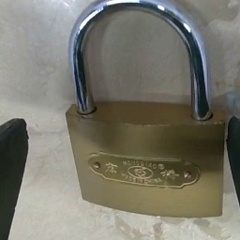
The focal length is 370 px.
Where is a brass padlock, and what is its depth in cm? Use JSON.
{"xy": [146, 167], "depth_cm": 15.5}
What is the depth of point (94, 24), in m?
0.146
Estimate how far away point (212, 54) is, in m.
0.142
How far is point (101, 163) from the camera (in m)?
0.162
